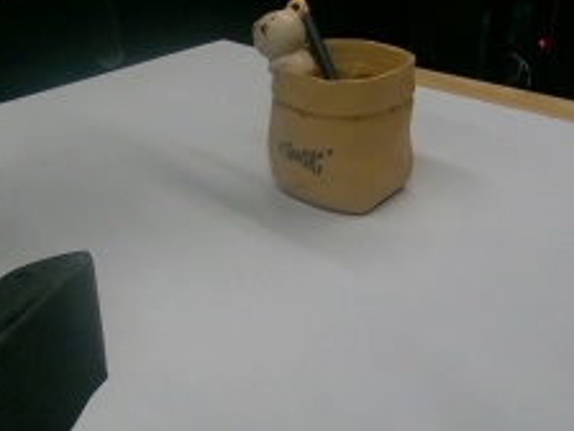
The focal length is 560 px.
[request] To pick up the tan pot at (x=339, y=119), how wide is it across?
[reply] ~7.6cm.
